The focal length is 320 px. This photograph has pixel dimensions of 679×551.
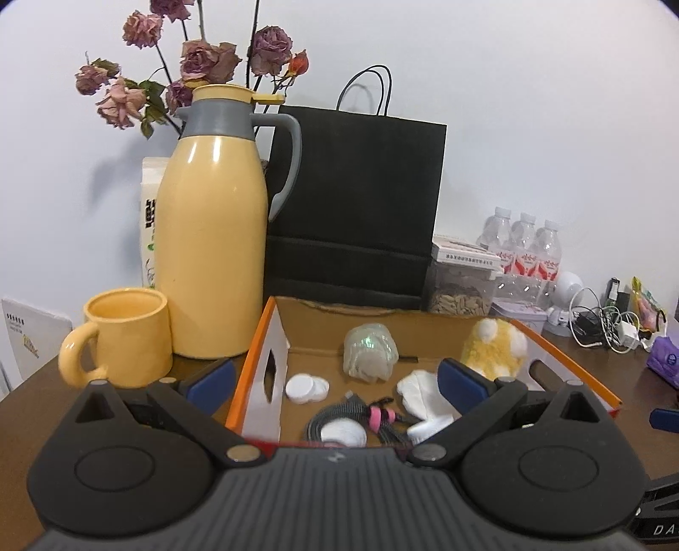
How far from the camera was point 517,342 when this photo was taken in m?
0.24

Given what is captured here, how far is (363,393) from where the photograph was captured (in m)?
0.32

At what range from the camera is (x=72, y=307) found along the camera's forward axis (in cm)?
60.1

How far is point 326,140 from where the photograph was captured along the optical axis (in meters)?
0.42

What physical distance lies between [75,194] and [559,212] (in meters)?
1.08

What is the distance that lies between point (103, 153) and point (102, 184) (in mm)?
70

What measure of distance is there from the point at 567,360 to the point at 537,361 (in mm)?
49

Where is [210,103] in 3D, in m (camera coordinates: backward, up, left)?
(-0.283, 0.195, 0.137)

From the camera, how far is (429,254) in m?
0.45

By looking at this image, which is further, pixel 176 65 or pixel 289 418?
pixel 176 65

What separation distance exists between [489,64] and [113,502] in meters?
0.72

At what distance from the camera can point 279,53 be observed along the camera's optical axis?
31.3cm

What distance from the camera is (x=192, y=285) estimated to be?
1.010 feet

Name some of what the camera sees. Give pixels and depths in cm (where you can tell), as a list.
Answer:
- black paper bag (357, 204): 44.2 cm
- dark cable (335, 414)
- yellow jug (212, 237): 30.4 cm
- crumpled clear wrapper (370, 352)
- matching mug (123, 339): 23.9 cm

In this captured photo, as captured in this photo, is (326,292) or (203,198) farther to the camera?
(326,292)

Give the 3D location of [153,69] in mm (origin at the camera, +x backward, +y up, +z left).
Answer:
(-457, 439, 378)

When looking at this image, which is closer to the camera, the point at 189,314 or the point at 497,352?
the point at 497,352

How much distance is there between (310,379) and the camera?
29.6 cm
